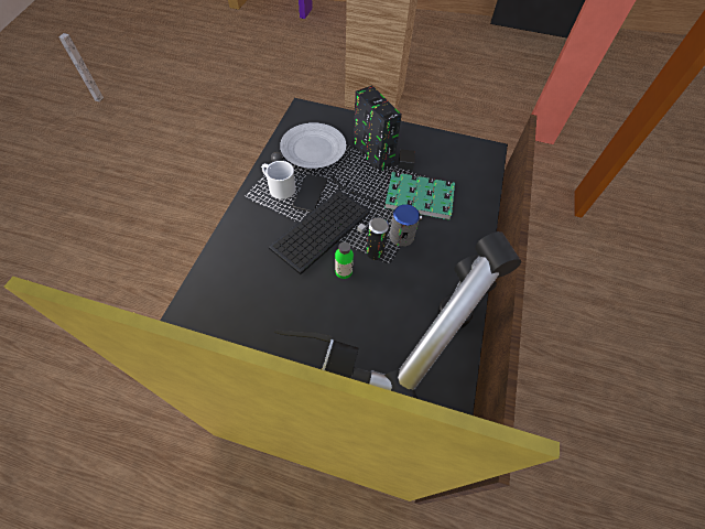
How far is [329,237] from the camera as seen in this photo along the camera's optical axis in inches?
46.72

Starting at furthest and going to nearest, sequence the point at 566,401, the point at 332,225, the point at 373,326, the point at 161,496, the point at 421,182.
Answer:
the point at 566,401, the point at 161,496, the point at 421,182, the point at 332,225, the point at 373,326

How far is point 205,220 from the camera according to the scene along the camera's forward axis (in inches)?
89.97

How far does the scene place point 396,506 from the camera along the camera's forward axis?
5.166 ft

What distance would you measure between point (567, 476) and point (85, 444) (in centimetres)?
196.7

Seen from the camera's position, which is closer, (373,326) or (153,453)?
(373,326)

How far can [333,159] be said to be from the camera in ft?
4.462

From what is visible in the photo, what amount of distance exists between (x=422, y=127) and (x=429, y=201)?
1.234 ft

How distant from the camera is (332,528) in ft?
5.018

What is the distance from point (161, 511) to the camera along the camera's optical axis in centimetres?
154.0

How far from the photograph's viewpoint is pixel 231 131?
268.8 cm

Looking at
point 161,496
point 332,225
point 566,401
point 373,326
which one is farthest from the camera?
point 566,401

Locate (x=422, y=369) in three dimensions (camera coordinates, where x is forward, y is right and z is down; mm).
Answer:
(868, 149, 225)

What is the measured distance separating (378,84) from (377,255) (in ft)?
6.226

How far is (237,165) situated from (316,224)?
153.0 centimetres

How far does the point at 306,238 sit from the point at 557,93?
2.083 meters

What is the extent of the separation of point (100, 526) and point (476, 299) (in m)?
1.634

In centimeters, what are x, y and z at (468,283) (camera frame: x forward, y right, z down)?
(85.3, 24.4, 4.0)

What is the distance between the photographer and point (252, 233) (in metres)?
1.206

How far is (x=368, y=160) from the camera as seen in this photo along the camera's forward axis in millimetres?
1376

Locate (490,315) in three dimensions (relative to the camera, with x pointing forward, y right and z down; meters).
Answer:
(1.165, 0.396, 0.147)

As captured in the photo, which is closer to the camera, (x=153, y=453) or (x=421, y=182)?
(x=421, y=182)

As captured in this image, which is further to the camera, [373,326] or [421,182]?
[421,182]
